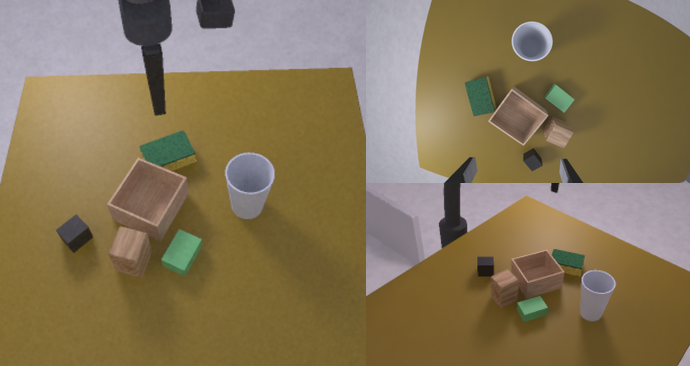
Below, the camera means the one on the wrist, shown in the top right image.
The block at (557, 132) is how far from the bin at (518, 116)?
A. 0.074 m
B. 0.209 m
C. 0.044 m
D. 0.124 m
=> D
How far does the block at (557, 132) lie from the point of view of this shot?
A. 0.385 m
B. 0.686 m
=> A
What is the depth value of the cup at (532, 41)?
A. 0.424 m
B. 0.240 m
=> A
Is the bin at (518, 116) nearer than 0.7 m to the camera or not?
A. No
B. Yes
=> B
